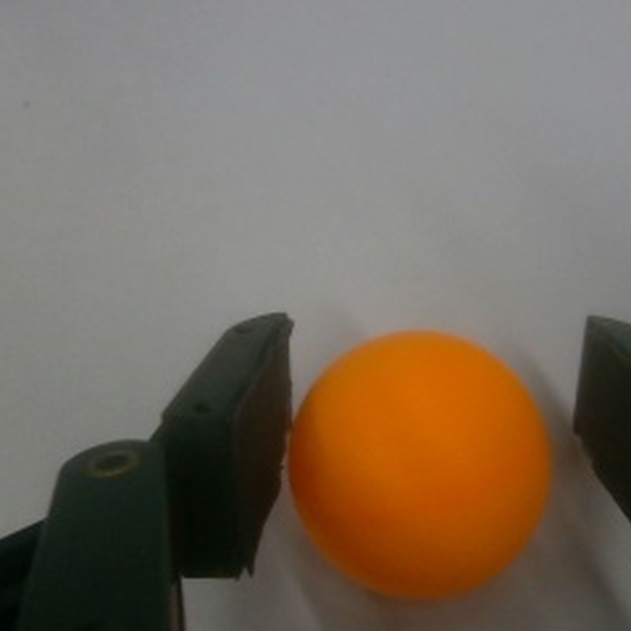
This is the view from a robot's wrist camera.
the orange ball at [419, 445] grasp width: 36 millimeters.
